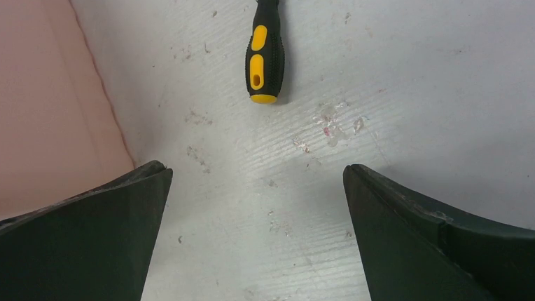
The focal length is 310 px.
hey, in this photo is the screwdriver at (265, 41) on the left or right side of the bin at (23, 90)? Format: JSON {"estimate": "right"}
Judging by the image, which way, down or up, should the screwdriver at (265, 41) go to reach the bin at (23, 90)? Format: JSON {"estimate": "down"}
